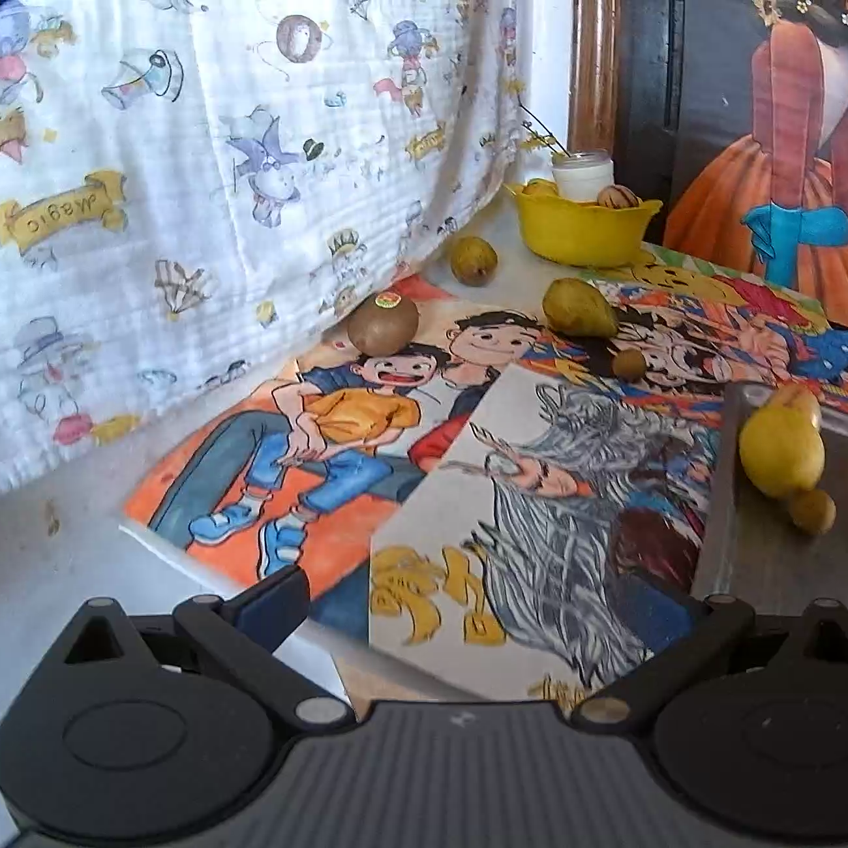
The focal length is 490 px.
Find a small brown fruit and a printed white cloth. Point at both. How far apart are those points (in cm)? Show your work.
Small brown fruit: at (385, 322), depth ≈ 36.5 cm
Printed white cloth: at (171, 190), depth ≈ 17.8 cm
Gap in the image plane ≈ 8.5 cm
Depth gap = 36.5 - 17.8 = 18.7 cm
Straight-line distance = sqrt(gap in the image plane^2 + depth gap^2) = sqrt(8.5^2 + 18.7^2) = 20.5 cm
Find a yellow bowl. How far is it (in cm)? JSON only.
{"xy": [562, 231], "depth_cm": 56.0}
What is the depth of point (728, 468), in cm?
26.7
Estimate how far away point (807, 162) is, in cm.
64.4
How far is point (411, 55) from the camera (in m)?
0.282
